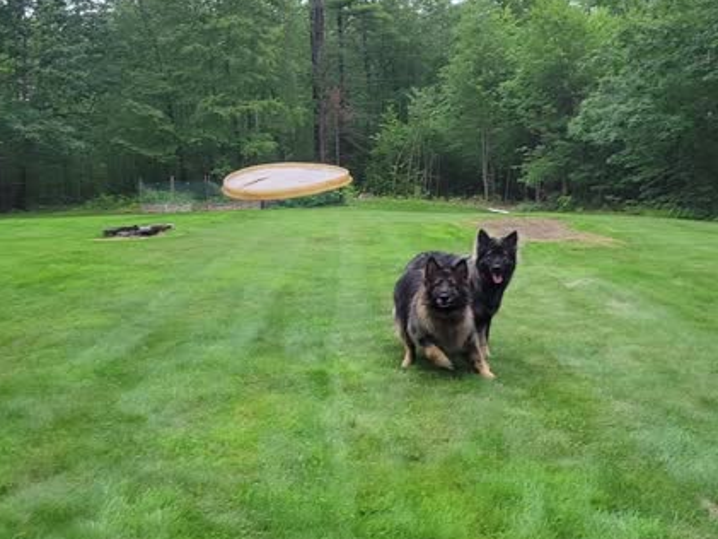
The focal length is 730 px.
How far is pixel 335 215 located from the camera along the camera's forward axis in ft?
65.4

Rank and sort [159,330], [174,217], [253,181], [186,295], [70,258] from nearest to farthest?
[159,330] → [186,295] → [70,258] → [253,181] → [174,217]

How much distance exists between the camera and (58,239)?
1410 cm

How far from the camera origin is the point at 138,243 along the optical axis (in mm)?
13248

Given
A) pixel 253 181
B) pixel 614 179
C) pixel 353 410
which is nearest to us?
pixel 353 410

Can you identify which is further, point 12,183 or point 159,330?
point 12,183

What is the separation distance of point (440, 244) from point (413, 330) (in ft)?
24.3

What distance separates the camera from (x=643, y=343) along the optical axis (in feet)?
20.3

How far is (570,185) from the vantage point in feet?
100

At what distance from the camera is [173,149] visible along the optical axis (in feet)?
111

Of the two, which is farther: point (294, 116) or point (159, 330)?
point (294, 116)

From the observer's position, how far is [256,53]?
3292 cm

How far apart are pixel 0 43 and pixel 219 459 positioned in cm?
3330

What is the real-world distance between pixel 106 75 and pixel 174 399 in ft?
105

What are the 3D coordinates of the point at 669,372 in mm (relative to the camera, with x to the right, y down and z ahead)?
(2295, 763, 5361)

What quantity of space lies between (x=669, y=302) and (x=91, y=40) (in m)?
31.9

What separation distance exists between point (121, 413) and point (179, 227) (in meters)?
12.3

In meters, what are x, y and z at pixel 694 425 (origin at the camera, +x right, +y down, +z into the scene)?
(2.00, 0.93, 4.30)

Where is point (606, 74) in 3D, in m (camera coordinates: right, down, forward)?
(8.96, -7.07, 26.30)

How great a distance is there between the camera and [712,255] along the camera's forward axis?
36.7 ft

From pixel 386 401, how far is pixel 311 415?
1.74 feet

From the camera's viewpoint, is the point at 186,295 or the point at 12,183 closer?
the point at 186,295

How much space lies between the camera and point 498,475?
363 centimetres
